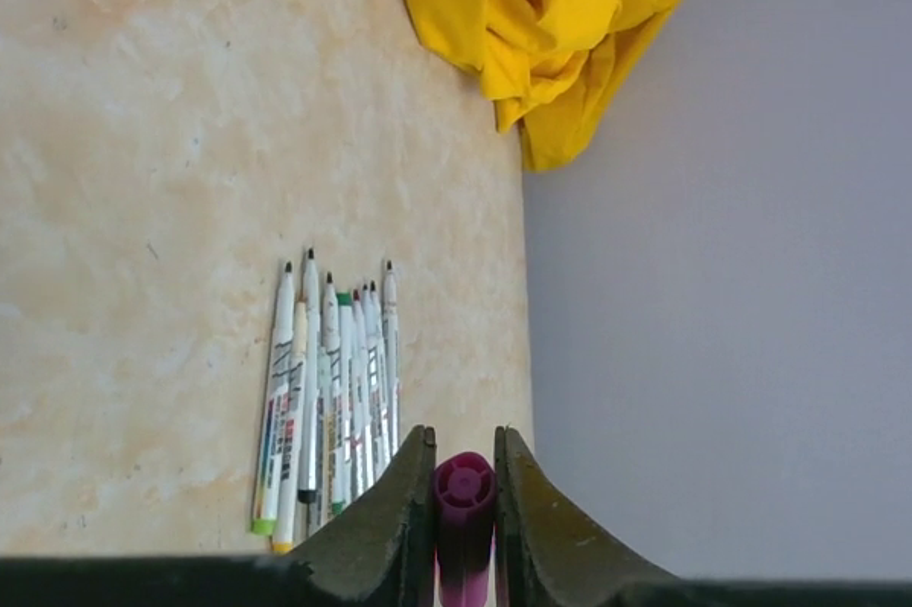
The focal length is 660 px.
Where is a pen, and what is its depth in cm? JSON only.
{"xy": [282, 332], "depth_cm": 32.7}
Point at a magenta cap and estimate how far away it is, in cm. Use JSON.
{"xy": [462, 476], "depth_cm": 12.4}
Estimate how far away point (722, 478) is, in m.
0.749
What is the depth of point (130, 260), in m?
0.252
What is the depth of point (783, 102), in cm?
68.4
